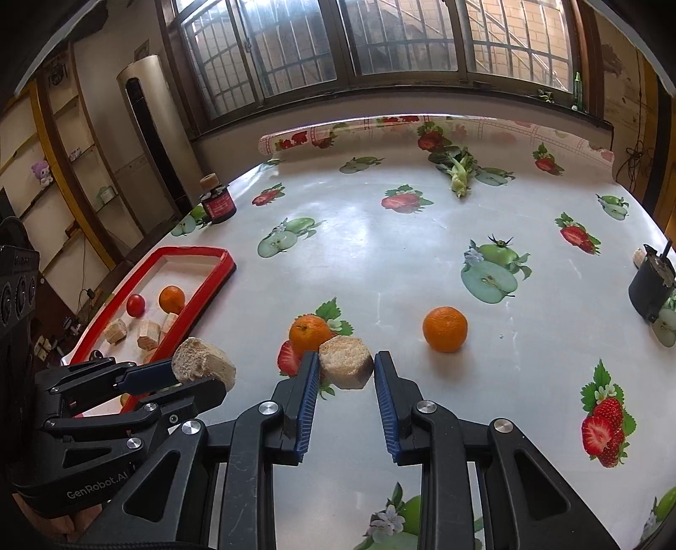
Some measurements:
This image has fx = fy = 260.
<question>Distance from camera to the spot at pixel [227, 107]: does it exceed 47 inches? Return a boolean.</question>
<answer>True</answer>
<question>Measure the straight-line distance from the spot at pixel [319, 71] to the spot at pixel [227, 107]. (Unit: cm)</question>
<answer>Around 92.3 centimeters.</answer>
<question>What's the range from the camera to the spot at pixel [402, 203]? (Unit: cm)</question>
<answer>Around 35.4 centimeters.</answer>
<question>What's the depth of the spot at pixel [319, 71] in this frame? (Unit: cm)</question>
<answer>Around 117.8 centimeters.</answer>
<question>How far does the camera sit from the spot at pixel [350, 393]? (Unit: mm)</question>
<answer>Around 187 millimeters.</answer>
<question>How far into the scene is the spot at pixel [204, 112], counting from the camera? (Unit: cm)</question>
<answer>Around 155.2 centimeters.</answer>
